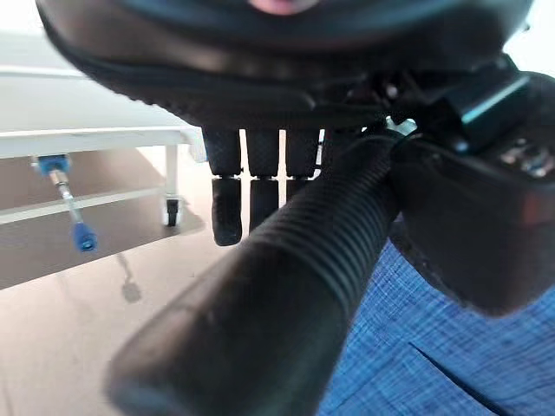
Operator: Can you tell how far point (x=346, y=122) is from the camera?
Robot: Estimated at 8.4 cm.
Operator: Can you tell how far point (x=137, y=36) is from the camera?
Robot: Estimated at 4.6 cm.
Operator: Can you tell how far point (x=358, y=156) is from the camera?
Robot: Estimated at 7.8 cm.
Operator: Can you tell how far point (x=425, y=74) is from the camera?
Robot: Estimated at 5.8 cm.
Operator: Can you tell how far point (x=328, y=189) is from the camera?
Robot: Estimated at 6.5 cm.
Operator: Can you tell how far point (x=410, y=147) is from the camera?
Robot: Estimated at 6.3 cm.
